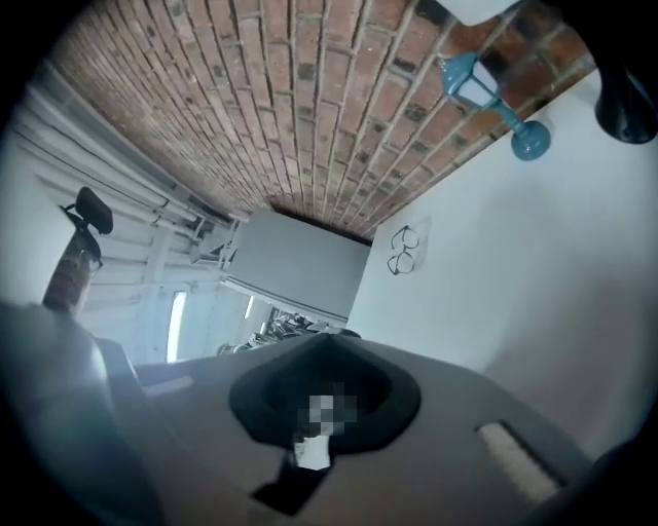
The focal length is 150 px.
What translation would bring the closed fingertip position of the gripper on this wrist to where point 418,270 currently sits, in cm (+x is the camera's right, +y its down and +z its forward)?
(21.8, -2.1, 25.0)

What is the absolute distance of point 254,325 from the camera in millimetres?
3974

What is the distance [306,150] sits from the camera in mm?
433

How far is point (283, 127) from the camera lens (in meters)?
0.36

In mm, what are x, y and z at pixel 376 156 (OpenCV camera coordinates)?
(118, -280, 377)

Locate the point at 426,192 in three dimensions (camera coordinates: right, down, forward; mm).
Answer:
(291, -206, 427)

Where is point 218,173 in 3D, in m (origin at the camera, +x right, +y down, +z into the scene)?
(-0.679, -0.501, 0.724)

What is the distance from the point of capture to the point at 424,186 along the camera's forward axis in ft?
1.35

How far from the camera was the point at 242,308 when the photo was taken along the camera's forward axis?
3.66 metres

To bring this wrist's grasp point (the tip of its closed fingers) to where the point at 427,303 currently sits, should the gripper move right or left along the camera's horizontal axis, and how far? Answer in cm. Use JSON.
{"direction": "right", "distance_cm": 20.1}

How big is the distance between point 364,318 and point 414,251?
0.32 m

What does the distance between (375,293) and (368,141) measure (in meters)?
0.49

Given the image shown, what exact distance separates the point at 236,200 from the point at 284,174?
32.47 inches

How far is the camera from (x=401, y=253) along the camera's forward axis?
0.47 meters

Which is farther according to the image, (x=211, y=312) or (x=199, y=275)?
(x=211, y=312)

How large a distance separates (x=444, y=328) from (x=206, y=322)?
13.575 ft

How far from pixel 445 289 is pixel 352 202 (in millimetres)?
535

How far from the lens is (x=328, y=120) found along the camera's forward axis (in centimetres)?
30.7

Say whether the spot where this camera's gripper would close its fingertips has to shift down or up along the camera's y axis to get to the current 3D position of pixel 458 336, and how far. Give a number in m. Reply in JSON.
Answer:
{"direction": "down", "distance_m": 0.070}

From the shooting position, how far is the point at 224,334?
10.472 ft

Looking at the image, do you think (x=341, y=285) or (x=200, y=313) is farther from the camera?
(x=200, y=313)

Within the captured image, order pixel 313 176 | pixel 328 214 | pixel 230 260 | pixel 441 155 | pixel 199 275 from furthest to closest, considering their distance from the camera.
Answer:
1. pixel 199 275
2. pixel 230 260
3. pixel 328 214
4. pixel 313 176
5. pixel 441 155

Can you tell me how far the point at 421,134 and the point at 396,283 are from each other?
0.39 metres

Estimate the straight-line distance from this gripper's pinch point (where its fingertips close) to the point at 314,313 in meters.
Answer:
0.85

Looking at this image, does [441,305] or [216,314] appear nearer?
[441,305]

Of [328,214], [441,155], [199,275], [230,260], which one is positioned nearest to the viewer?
[441,155]

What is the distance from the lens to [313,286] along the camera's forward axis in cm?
91.5
